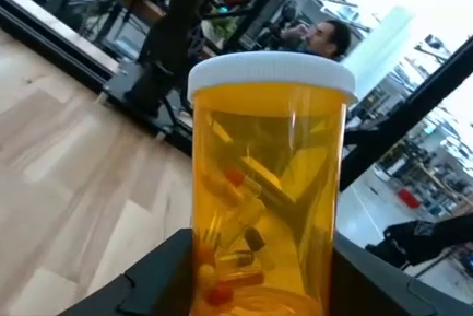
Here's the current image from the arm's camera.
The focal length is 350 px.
1. Report the translucent orange bottle seen at <271, 97>'s offset above or below the gripper's aim line in the gripper's own frame. I need it in metres. Format: JSON Count up as positive.
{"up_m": 0.047}
